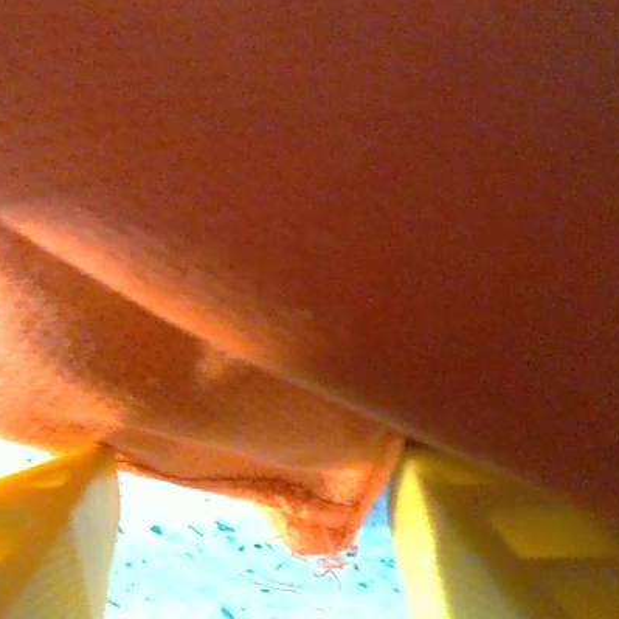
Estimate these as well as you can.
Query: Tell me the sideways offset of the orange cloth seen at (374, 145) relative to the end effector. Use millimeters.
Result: Right: 13 mm.
